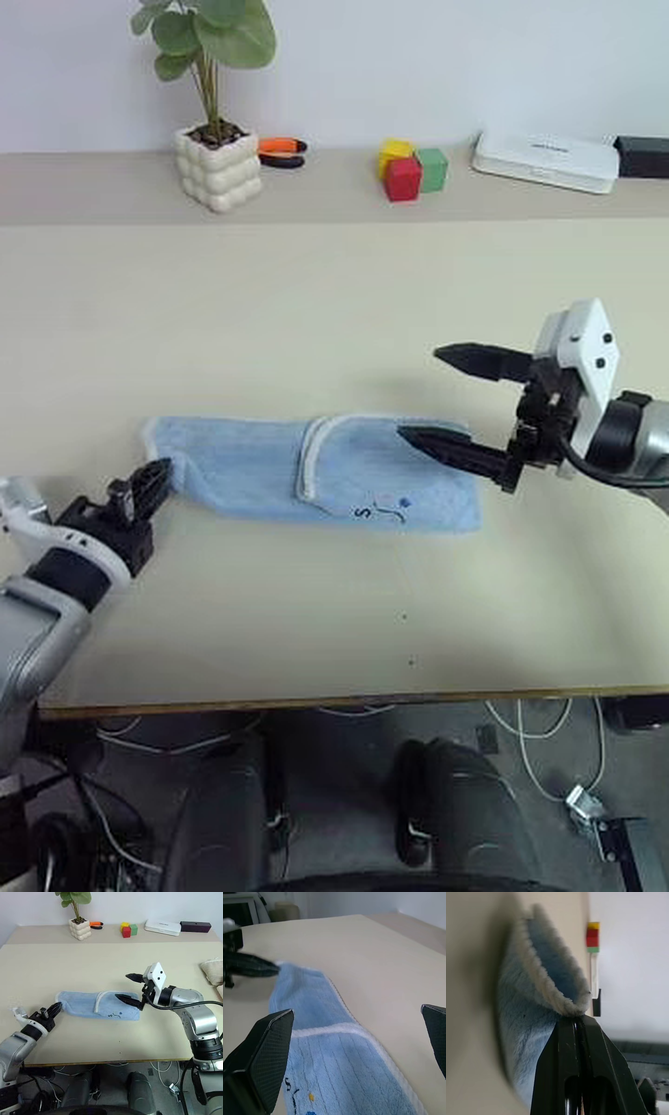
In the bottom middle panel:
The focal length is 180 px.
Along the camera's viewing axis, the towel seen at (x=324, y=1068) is 19.6 centimeters out.
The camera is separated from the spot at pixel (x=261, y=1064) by 6.3 centimeters.
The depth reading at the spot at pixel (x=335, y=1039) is 22.2 centimeters.
